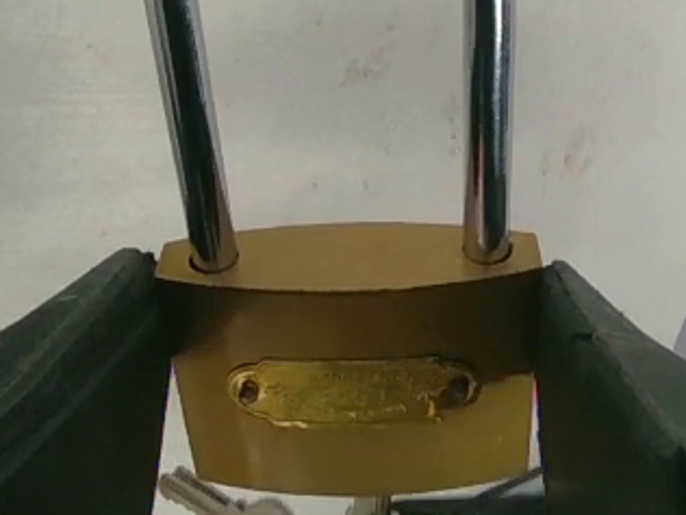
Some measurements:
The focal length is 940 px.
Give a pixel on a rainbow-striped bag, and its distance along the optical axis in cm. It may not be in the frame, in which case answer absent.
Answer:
absent
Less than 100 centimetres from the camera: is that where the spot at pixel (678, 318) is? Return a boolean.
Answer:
true
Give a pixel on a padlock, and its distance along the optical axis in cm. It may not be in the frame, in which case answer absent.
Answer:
(350, 363), 13.0 centimetres
